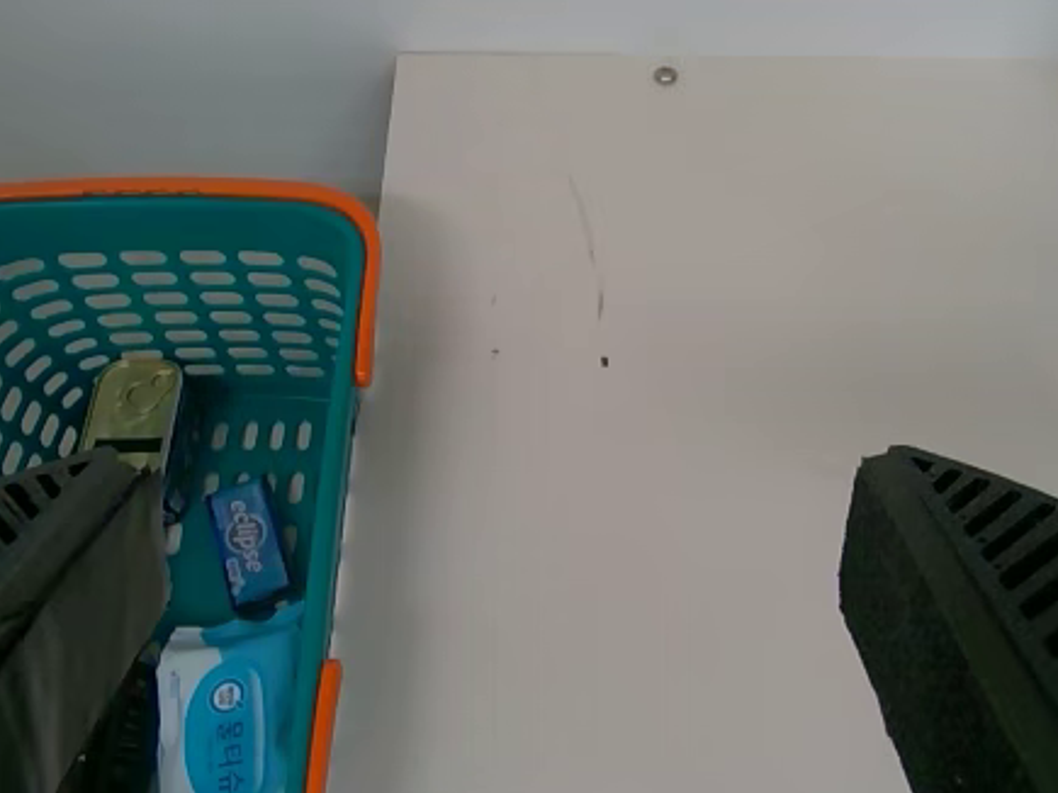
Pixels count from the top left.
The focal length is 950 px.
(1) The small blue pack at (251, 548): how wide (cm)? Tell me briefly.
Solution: Around 3.6 cm, I'd say.
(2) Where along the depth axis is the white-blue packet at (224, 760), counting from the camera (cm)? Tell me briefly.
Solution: Roughly 48.5 cm.
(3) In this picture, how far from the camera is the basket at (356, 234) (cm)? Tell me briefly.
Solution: I'd say 46.6 cm.
